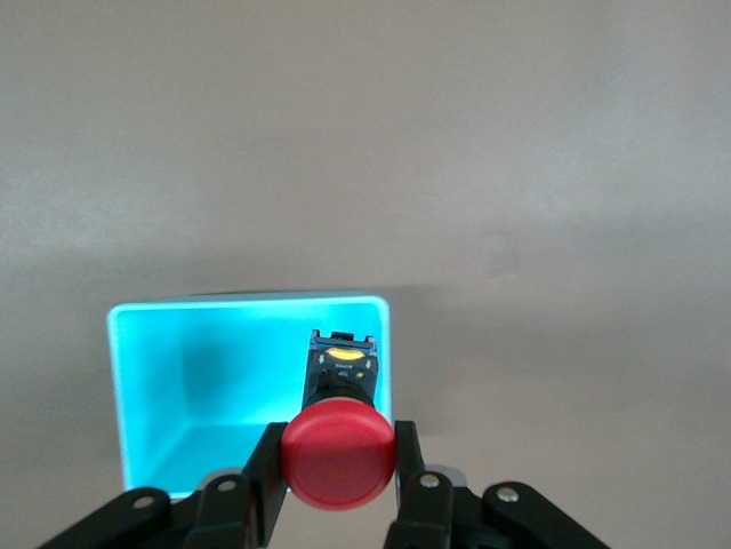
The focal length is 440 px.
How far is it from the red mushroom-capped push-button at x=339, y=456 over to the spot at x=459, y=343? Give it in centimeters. 18.6 cm.
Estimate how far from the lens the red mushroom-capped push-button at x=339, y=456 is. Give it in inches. 5.4 in.
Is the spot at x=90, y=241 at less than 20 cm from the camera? No.
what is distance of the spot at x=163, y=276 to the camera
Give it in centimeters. 29.0 cm.
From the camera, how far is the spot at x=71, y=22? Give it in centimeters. 26.8 cm.
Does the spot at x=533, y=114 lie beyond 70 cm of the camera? No.
